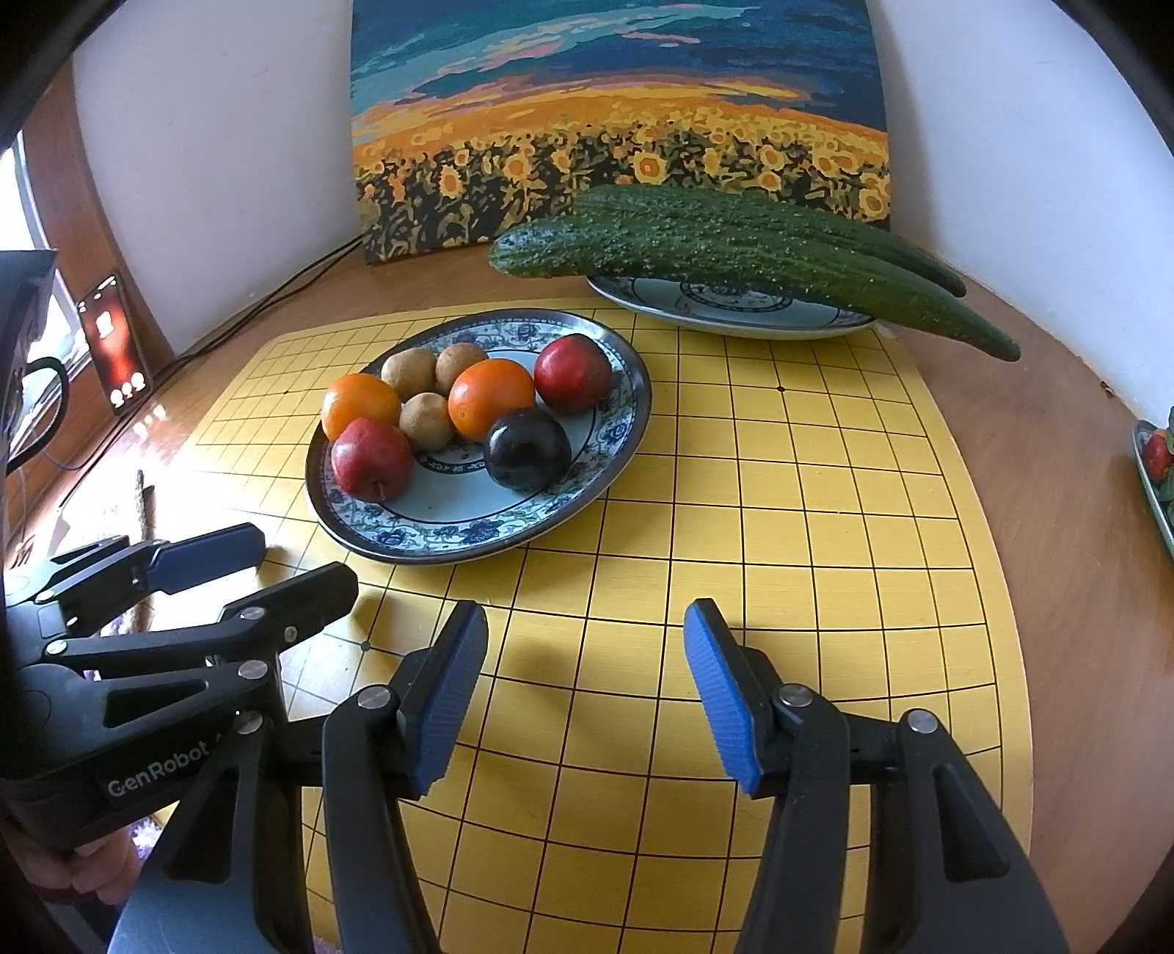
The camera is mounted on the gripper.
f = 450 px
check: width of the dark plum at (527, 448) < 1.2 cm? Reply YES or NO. NO
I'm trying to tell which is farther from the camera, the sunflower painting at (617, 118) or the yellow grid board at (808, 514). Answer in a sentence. Comparing the yellow grid board at (808, 514) and the sunflower painting at (617, 118), the more distant object is the sunflower painting.
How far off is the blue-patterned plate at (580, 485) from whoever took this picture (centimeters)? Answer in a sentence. The z-distance from the camera to the blue-patterned plate at (580, 485) is 15.2 cm.
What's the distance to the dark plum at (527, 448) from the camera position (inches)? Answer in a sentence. The camera sees the dark plum at (527, 448) at a depth of 5.7 in.
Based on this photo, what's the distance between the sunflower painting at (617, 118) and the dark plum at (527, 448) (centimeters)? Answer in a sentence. Going straight from the sunflower painting at (617, 118) to the dark plum at (527, 448) covers 32.3 cm.
